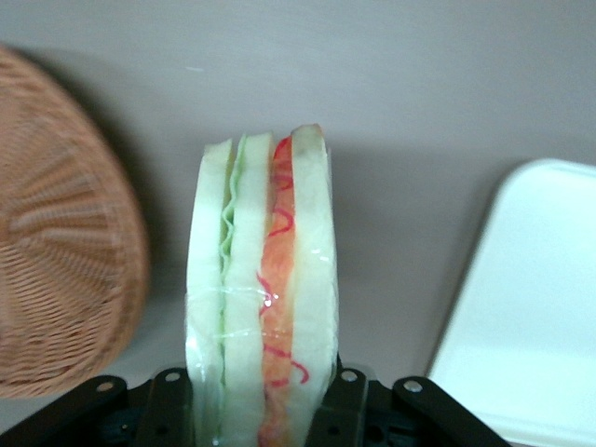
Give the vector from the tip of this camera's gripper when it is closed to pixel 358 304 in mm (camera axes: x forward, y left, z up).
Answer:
(161, -64, -16)

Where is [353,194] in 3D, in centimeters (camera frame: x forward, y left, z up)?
(29.1, -4.3, 2.8)

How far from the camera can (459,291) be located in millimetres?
312

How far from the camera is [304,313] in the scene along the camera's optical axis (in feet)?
0.350

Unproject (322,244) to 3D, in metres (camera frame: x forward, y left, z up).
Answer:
(0.114, -0.007, -0.005)

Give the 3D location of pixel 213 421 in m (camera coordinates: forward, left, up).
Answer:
(0.104, 0.025, -0.056)

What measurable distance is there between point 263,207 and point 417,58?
201 mm

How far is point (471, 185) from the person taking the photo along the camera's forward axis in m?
0.284

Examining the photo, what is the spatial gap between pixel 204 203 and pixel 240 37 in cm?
18.3

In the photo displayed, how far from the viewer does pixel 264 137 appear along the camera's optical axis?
145mm

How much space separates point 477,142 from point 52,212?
0.342 metres

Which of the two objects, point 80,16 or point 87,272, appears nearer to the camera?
point 80,16

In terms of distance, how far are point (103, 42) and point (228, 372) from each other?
26.7 cm

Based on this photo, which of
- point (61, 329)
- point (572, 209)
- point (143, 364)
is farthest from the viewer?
point (143, 364)

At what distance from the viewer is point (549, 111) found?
263 mm

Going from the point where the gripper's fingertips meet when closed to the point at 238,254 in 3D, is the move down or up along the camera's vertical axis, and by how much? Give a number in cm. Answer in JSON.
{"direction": "up", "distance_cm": 4.4}

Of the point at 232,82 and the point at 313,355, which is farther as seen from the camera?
the point at 232,82

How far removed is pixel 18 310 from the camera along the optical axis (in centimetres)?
32.8

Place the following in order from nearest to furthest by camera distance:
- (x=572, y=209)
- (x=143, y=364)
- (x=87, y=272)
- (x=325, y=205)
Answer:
(x=325, y=205)
(x=572, y=209)
(x=87, y=272)
(x=143, y=364)

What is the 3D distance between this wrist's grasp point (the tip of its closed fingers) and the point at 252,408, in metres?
0.061

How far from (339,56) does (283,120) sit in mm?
61

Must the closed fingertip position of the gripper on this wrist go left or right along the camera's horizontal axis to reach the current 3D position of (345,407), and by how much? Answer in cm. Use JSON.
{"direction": "right", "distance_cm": 2.4}

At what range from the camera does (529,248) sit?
0.964ft

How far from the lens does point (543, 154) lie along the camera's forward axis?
27.2cm

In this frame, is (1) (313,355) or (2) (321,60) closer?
(1) (313,355)

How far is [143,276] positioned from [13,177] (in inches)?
5.41

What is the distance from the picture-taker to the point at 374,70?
26.0cm
